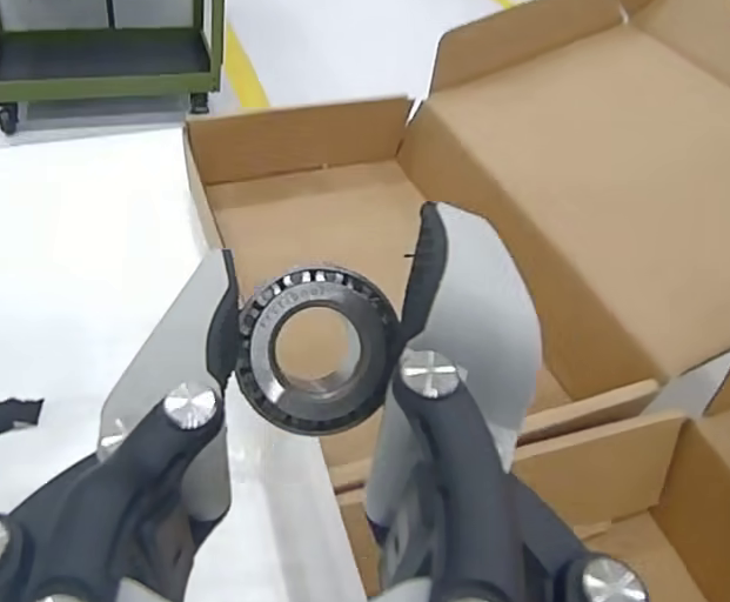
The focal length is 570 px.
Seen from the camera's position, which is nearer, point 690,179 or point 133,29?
point 690,179

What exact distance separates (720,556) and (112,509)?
0.33 metres

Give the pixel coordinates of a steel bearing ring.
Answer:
(317, 355)

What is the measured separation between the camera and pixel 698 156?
41.5 centimetres

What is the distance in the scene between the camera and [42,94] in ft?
4.39

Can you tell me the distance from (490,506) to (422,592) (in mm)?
14

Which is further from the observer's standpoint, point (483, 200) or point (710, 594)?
point (483, 200)

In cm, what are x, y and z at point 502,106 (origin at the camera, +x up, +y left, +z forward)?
(16.6, -11.4, 47.9)

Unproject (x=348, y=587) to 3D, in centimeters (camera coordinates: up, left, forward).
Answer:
(-10.3, 0.7, 21.0)

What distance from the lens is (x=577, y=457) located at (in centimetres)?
30.1

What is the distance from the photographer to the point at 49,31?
4.849ft

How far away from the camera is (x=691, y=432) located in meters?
0.31

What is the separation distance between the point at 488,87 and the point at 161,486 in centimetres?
48.9

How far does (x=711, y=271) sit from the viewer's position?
0.37m

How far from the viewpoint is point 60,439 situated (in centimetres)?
24.4

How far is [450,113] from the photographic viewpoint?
48.0 cm

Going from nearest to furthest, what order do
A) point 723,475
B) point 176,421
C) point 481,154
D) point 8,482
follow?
point 176,421 < point 8,482 < point 723,475 < point 481,154

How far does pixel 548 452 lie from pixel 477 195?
0.22 metres
